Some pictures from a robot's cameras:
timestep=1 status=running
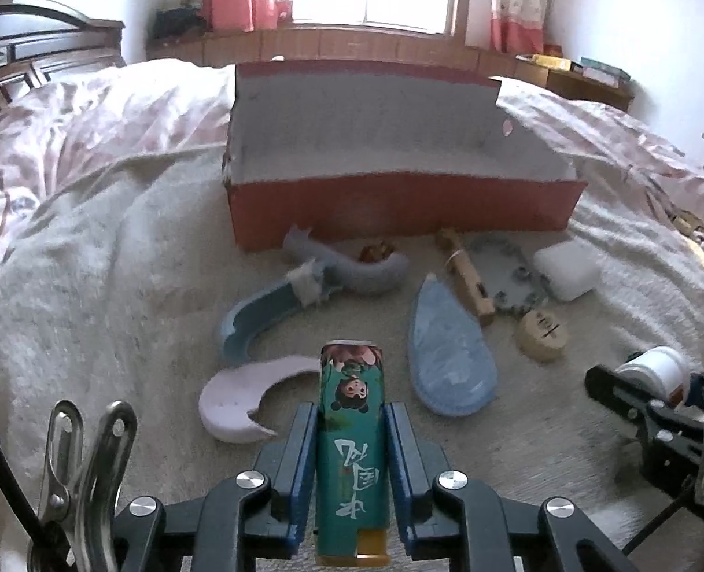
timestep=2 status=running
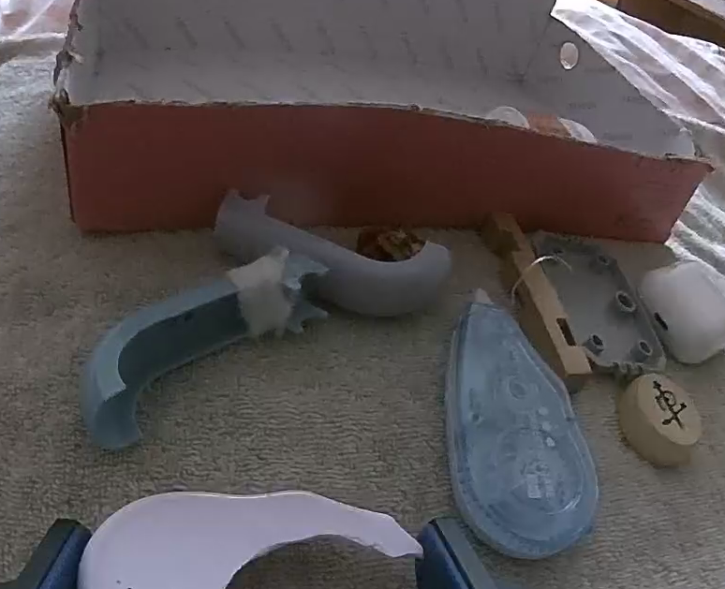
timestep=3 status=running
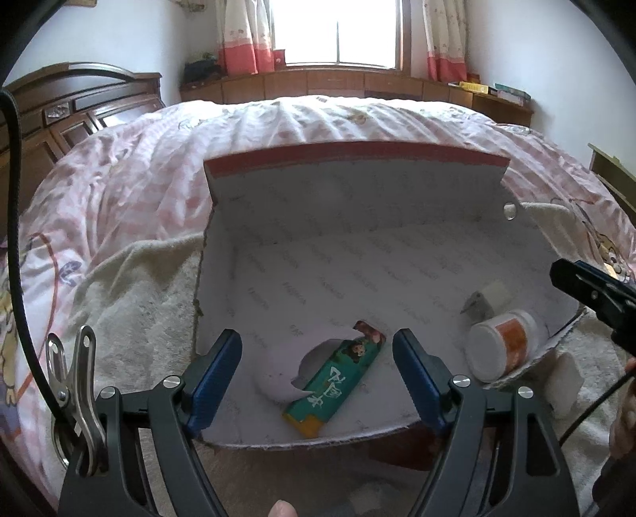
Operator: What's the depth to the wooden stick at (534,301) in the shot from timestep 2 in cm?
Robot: 18.7 cm
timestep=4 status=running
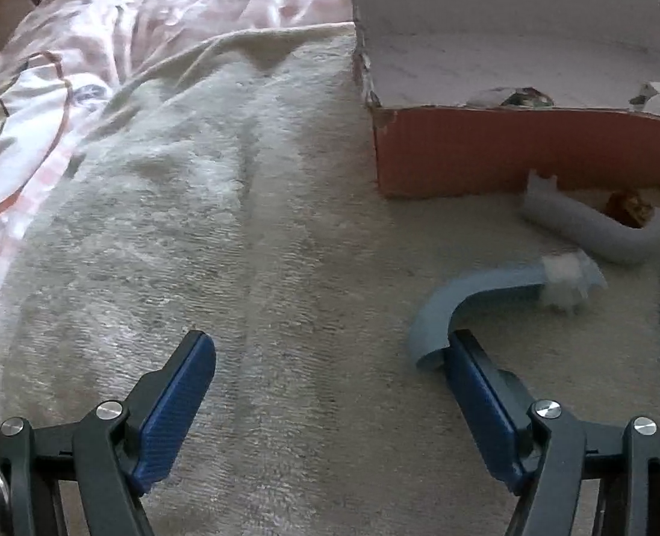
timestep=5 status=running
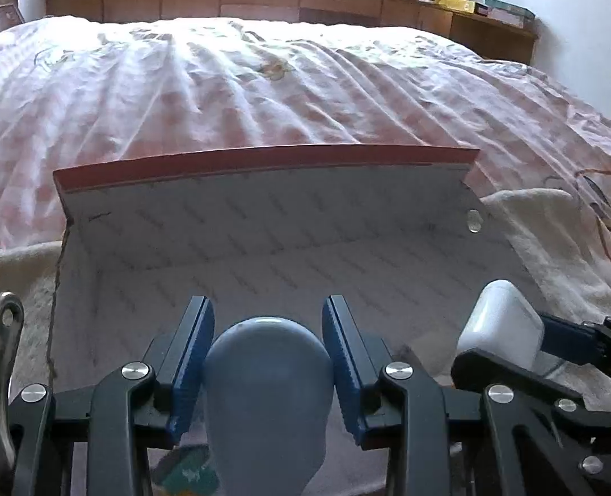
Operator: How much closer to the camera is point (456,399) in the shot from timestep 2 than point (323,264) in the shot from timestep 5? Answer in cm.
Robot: 10.0 cm
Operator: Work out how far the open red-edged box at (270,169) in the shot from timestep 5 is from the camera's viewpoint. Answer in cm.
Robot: 18.9 cm
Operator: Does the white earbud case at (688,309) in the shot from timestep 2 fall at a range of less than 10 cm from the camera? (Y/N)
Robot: N
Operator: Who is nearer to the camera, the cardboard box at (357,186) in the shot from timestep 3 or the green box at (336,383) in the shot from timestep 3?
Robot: the green box
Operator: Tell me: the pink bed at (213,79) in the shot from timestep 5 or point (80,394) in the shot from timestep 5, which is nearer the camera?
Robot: point (80,394) in the shot from timestep 5
